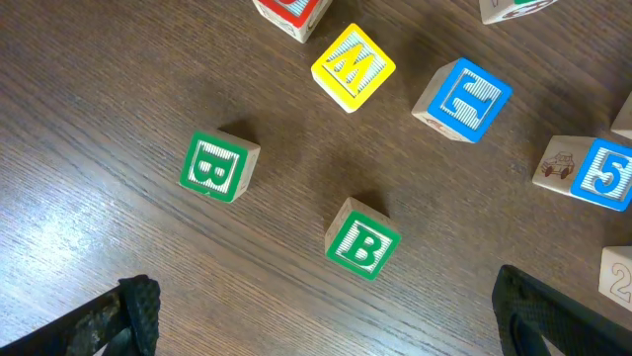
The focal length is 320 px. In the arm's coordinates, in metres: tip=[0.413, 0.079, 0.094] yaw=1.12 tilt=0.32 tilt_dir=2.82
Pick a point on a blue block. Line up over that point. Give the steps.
Blue block: at (602, 184)
Spot straight below the gripper: (321, 210)
Gap right in the image: about 0.139 m
Gap up in the image: about 0.023 m
Image right, in the arm's axes = (cos(yaw), sin(yaw)) = (cos(1.12), sin(1.12)) = (0.436, 0.900)
Image up, in the arm's axes = (-sin(yaw), cos(yaw)) = (-0.900, 0.436)
Move = gap right * image right + gap up * image up = 0.139 * (0.436, 0.900) + 0.023 * (-0.900, 0.436) = (0.040, 0.135) m
Target = tip + move = (0.413, 0.079) + (0.040, 0.135) = (0.453, 0.214) m
Distance to move = sqrt(0.040^2 + 0.135^2) = 0.141 m
Lined up to begin with (within 0.02 m)? 0.141 >= 0.02, so no
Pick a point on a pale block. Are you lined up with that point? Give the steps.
Pale block: at (615, 276)
Spot straight below the gripper: (321, 210)
Gap right in the image: about 0.172 m
Gap up in the image: about -0.034 m
Image right, in the arm's axes = (cos(yaw), sin(yaw)) = (cos(1.12), sin(1.12)) = (0.436, 0.900)
Image up, in the arm's axes = (-sin(yaw), cos(yaw)) = (-0.900, 0.436)
Move = gap right * image right + gap up * image up = 0.172 * (0.436, 0.900) + (-0.034) * (-0.900, 0.436) = (0.106, 0.140) m
Target = tip + move = (0.413, 0.079) + (0.106, 0.140) = (0.519, 0.219) m
Distance to move = sqrt(0.106^2 + 0.140^2) = 0.176 m
Lined up (within 0.02 m)? 0.176 >= 0.02, so no
